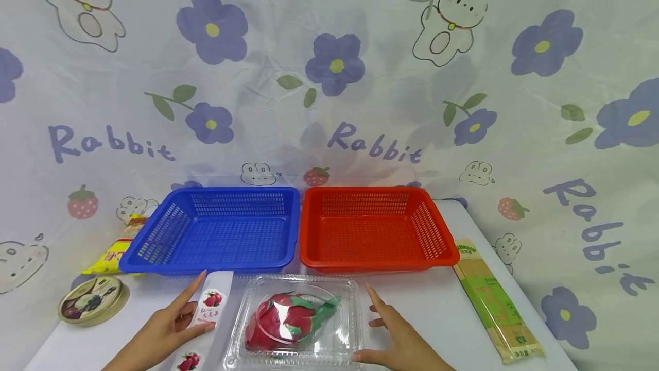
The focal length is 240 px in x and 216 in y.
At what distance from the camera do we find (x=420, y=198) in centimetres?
67.9

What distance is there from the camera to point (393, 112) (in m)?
0.53

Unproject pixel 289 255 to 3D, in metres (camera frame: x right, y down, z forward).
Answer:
(-0.097, 0.165, 0.504)

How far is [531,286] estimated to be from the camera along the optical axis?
0.56 metres

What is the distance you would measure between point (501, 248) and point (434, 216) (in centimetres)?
24.9

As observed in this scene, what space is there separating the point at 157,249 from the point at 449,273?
70.0 centimetres

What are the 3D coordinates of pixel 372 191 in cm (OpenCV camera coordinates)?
(10.7, 1.9, 67.6)

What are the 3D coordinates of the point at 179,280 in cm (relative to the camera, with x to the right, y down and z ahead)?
(-36.3, 24.7, 55.8)

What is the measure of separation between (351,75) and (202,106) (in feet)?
1.06

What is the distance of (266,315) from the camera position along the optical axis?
0.42m

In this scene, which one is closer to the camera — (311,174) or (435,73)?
(435,73)

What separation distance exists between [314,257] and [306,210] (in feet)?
0.45

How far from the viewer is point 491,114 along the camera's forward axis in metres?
0.57

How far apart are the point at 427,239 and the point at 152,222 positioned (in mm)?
673

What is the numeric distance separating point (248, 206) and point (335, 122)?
14.73 inches

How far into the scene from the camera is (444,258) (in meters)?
0.53

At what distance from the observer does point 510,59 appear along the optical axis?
19.11 inches

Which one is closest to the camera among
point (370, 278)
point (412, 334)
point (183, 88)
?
point (412, 334)

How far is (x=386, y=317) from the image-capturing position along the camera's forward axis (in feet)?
1.24

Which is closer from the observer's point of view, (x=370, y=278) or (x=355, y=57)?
(x=355, y=57)

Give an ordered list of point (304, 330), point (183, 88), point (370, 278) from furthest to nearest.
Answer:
point (370, 278), point (183, 88), point (304, 330)

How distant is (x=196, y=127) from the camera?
54.4cm

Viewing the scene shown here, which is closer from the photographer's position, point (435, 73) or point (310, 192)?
point (435, 73)
